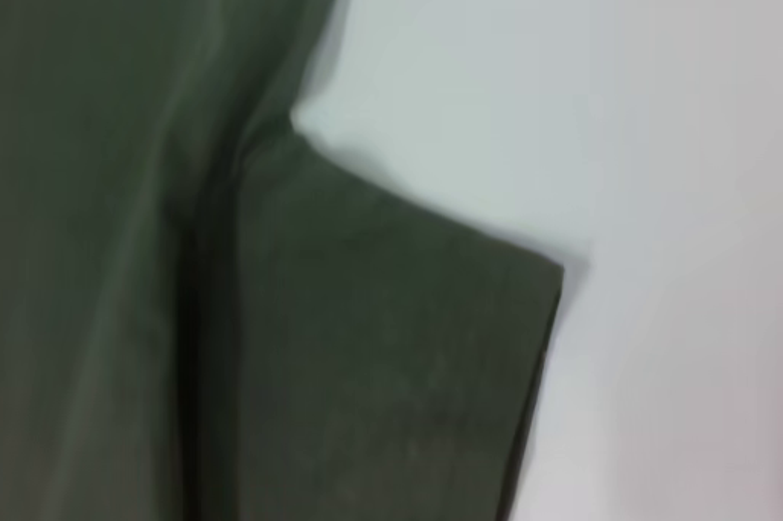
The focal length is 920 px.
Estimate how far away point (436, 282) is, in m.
0.253
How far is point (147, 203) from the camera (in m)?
0.261
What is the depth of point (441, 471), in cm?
24.1
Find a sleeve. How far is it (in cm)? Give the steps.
Position in the image: (375, 335)
Opposite edges: (206, 321), (536, 385)
Span in the image = √((536 − 206)² + (385 − 321)²) = 336 px
Real span ≈ 9.3 cm
Distance from the camera = focal length × real span / span in the image = 920 × 9.3 / 336 = 25.5 cm
